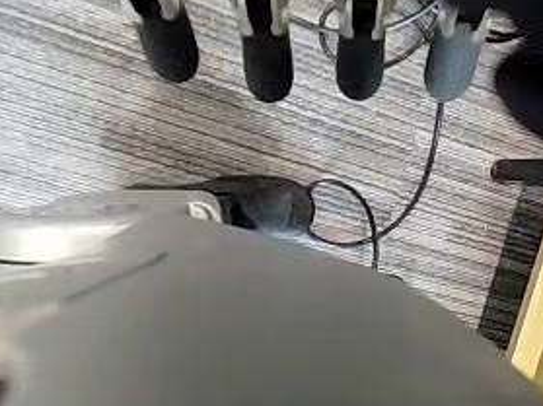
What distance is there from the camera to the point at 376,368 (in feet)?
0.336

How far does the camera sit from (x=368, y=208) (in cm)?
60.9

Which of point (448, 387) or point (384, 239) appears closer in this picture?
point (448, 387)

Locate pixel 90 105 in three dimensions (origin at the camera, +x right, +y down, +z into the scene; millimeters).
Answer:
(-162, -85, 576)

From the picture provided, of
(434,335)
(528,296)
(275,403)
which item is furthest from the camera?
(528,296)

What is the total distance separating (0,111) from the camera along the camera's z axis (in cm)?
56.3

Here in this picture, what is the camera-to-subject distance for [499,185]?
0.649 m

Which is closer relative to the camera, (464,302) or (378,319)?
(378,319)

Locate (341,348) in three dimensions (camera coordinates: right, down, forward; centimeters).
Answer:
(1.3, 2.7, 10.8)

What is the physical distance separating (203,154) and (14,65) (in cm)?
17.5

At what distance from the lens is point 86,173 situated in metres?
0.577

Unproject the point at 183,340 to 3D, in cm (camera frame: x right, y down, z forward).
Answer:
(-1.6, 2.5, 10.9)

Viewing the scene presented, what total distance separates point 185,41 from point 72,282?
0.069m

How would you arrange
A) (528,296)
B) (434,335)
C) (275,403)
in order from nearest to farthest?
(275,403) → (434,335) → (528,296)

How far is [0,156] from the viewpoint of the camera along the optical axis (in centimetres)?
56.4

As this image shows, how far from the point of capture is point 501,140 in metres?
0.645

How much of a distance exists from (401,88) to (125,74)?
26.8 centimetres

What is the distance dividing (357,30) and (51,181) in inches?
17.78

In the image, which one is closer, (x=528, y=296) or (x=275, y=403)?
(x=275, y=403)

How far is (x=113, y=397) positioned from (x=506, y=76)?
74 millimetres

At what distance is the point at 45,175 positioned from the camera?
57.1 centimetres

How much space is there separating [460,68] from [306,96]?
0.431 m

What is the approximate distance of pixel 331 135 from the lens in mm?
613
